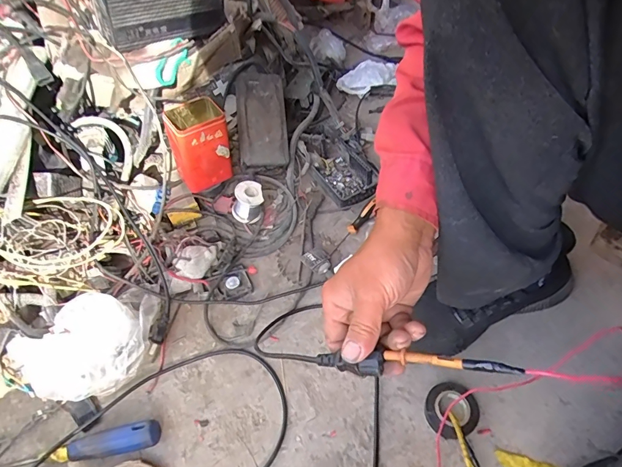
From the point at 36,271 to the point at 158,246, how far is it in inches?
6.76

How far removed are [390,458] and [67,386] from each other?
1.354 ft

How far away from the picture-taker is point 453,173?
334 millimetres

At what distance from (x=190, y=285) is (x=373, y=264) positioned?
1.294ft

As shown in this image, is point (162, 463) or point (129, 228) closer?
point (162, 463)

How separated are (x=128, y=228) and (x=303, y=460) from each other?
1.543 ft

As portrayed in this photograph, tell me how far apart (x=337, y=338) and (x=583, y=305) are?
1.339ft

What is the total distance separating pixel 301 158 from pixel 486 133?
51.9cm

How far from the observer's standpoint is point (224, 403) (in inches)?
21.32

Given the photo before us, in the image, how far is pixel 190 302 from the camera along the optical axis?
619 mm

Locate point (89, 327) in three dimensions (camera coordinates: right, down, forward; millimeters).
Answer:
(-302, 129, 549)

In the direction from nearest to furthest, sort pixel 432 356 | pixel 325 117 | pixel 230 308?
pixel 432 356
pixel 230 308
pixel 325 117

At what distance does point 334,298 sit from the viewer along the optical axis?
369 mm

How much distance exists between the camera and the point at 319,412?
0.525 m

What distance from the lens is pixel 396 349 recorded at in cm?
34.4

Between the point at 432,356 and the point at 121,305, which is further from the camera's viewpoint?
the point at 121,305

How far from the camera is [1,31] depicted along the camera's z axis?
62.2cm

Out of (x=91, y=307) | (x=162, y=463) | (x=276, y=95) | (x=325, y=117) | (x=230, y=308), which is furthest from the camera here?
(x=325, y=117)

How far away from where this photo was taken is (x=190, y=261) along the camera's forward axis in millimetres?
646

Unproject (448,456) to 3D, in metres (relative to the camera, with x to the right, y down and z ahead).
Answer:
(0.162, 0.263, 0.475)

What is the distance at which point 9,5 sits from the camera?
23.30 inches

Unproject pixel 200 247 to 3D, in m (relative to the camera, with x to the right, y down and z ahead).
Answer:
(-0.181, 0.023, 0.663)

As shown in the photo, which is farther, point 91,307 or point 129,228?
point 129,228
